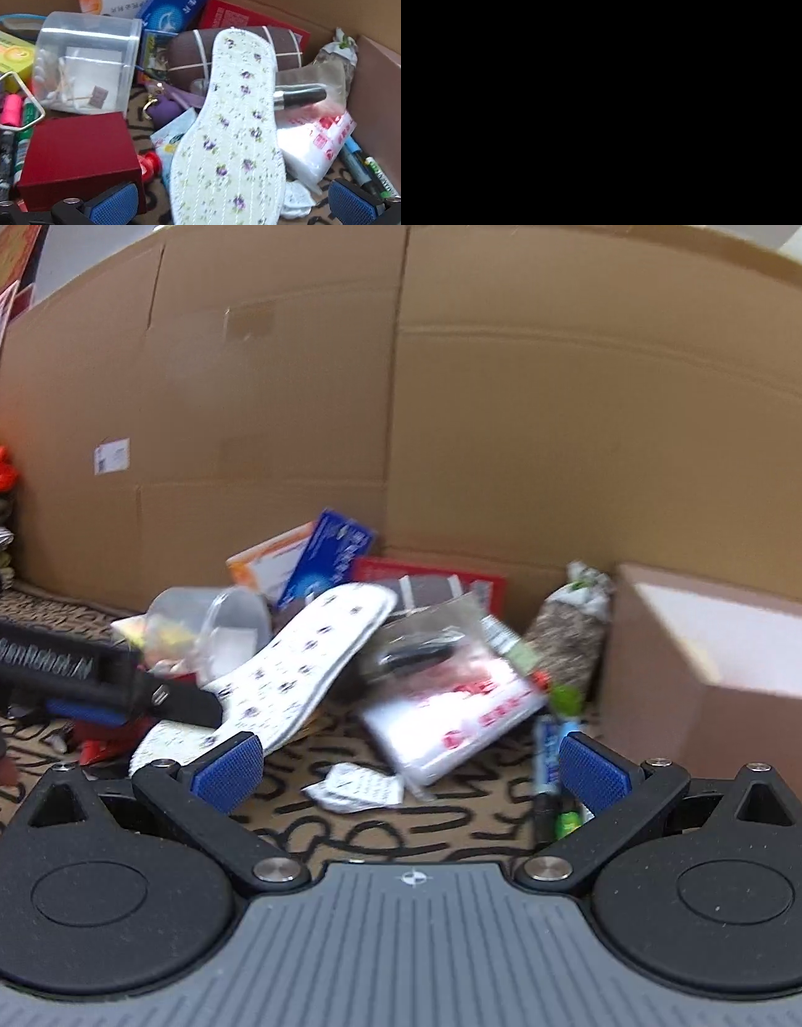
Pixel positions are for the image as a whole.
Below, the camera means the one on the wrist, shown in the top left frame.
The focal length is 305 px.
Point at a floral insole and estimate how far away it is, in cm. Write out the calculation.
Position in the image: (228, 147)
Edge pixels: (179, 143), (280, 151)
Apparent size = √((280 − 179)² + (151 − 143)²) = 101 px
Actual size ≈ 7.2 cm
Depth = focal length × actual size ÷ apparent size = 305 × 7.2 ÷ 101 = 21.7 cm
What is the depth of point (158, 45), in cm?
31.0
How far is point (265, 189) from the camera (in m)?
0.191
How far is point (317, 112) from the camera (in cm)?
30.2
